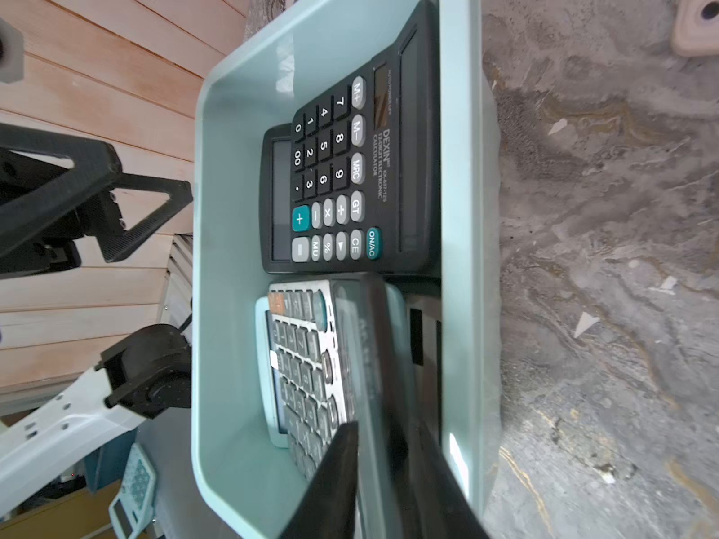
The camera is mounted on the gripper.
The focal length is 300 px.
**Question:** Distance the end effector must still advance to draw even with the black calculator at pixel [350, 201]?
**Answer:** 123 millimeters.

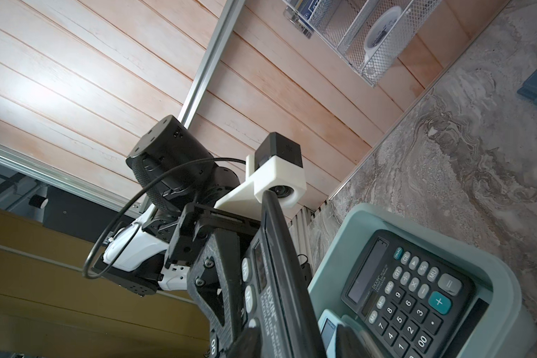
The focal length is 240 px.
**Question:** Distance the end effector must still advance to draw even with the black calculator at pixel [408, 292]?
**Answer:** 147 millimeters.

